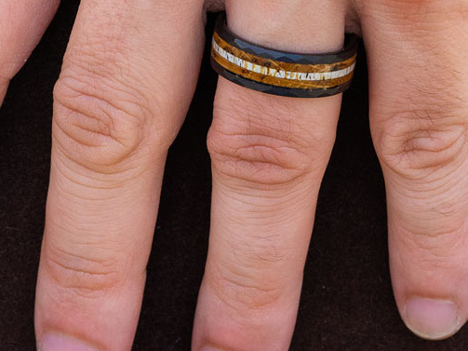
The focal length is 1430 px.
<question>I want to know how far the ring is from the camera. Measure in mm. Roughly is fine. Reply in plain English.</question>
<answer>The distance from the camera to the ring is 227mm.</answer>
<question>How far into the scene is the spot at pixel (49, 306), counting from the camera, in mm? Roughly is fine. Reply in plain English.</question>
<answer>From the lens, the spot at pixel (49, 306) is about 235mm away.</answer>
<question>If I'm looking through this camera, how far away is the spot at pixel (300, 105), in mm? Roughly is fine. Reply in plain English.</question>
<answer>Along the camera's viewing axis, the spot at pixel (300, 105) is 231mm out.</answer>
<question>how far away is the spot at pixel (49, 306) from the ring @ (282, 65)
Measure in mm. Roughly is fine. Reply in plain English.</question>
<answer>A straight line from the ring @ (282, 65) to the spot at pixel (49, 306) would be 55mm long.</answer>
